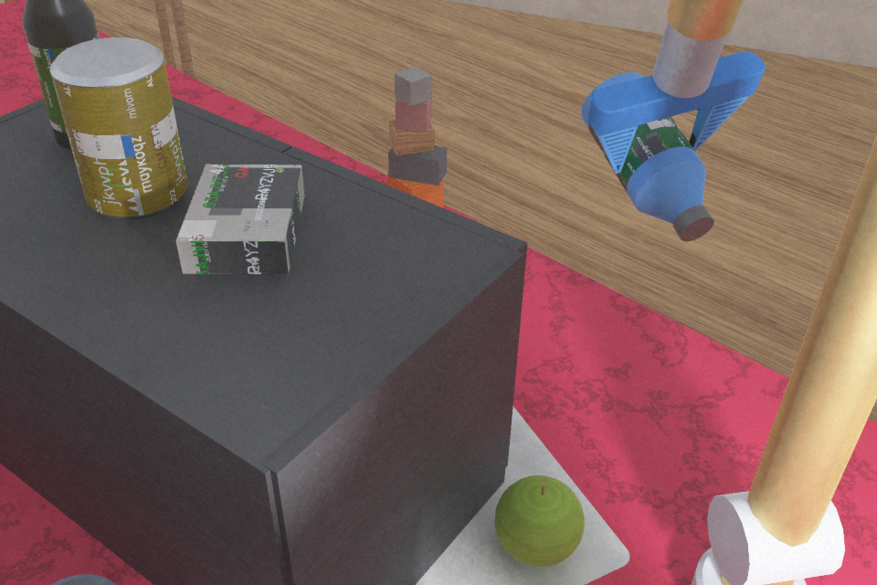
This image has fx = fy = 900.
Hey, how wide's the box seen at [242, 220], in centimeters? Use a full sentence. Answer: To grasp the box seen at [242, 220], the gripper must open about 7.7 cm.
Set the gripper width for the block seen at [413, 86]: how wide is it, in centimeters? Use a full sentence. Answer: The physical width of the block seen at [413, 86] comes out to 4.1 cm.
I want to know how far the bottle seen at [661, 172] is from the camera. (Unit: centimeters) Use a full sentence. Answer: The bottle seen at [661, 172] has a depth from the camera of 72.5 cm.
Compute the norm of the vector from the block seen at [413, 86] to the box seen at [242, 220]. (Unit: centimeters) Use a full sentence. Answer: The estimated distance from the box seen at [242, 220] to the block seen at [413, 86] is 43.5 cm.
